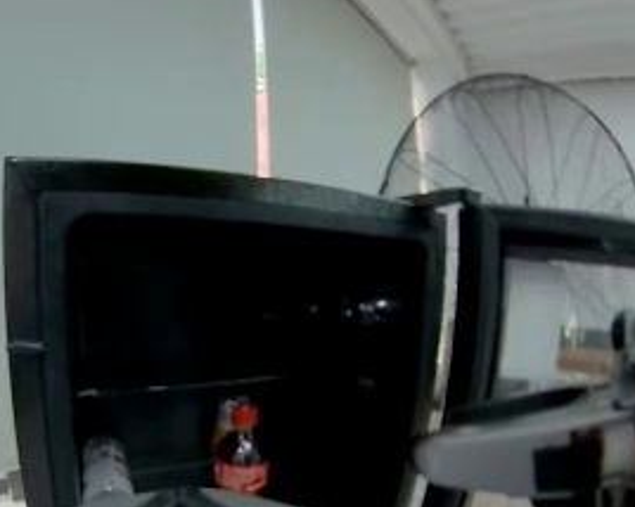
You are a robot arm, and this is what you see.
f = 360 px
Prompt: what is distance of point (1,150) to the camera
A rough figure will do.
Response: Looking through the camera, point (1,150) is about 0.57 meters away.

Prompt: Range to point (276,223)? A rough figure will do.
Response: The range from the camera to point (276,223) is 0.27 meters.

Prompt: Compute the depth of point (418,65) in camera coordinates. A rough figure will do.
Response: The camera depth at point (418,65) is 2.94 meters.

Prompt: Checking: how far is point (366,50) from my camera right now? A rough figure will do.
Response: Point (366,50) appears at a camera distance of 2.15 meters.

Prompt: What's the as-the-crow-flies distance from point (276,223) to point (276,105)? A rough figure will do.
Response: The 3D distance between point (276,223) and point (276,105) comes to 1.23 meters.

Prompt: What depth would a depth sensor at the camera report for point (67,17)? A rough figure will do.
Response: Point (67,17) has a depth from the camera of 0.70 meters.

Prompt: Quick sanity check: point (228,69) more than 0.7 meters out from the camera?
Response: Yes.

